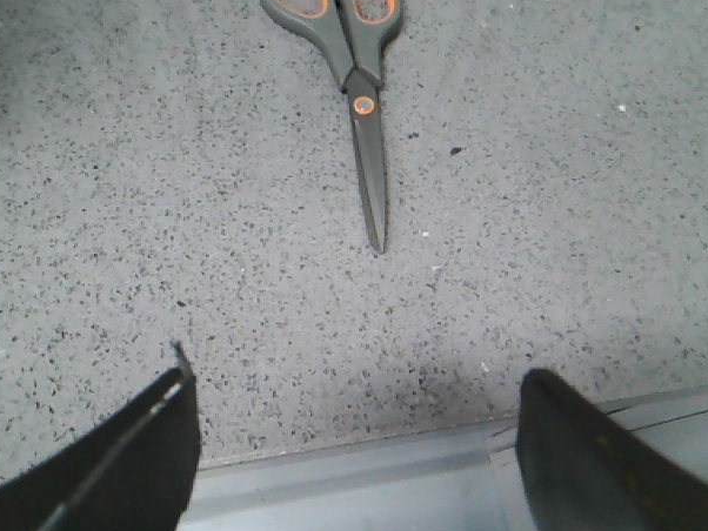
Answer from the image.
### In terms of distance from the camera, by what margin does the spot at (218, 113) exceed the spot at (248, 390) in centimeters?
5

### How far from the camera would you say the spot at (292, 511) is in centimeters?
23

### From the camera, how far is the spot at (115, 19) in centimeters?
32

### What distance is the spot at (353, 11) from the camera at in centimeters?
32

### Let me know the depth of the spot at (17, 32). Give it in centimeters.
31

